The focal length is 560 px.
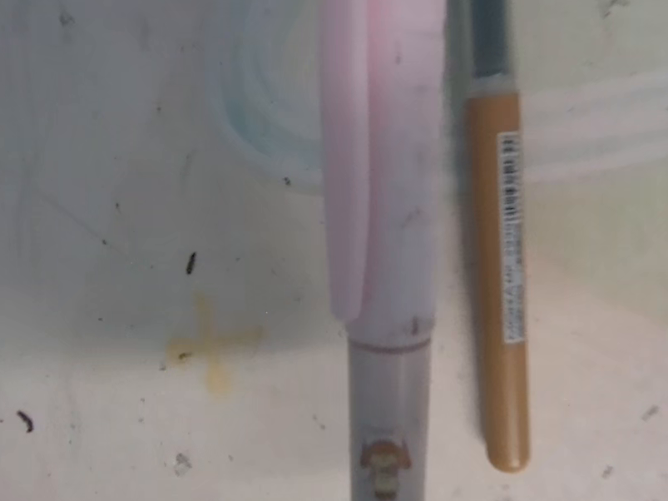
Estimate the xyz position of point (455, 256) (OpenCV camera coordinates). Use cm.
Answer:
(2.9, 0.2, 12.8)

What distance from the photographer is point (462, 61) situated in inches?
4.74

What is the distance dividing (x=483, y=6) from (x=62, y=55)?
94mm

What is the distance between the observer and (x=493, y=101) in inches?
4.50

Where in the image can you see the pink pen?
(388, 434)

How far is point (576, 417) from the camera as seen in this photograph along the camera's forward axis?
13.0 centimetres

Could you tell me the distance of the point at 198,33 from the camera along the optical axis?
0.13 metres

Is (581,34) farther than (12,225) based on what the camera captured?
No

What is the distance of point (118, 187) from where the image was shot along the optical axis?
0.445ft

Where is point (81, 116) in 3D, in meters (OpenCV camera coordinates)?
(-0.057, -0.029, 0.134)

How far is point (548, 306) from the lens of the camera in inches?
5.00

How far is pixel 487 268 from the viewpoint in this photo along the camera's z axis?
0.12m

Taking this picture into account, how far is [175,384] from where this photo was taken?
14.1 cm

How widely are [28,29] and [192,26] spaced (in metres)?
0.04

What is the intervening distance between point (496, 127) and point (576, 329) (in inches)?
1.93

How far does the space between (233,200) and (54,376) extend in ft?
0.20

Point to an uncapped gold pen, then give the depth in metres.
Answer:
[501,261], 0.120 metres
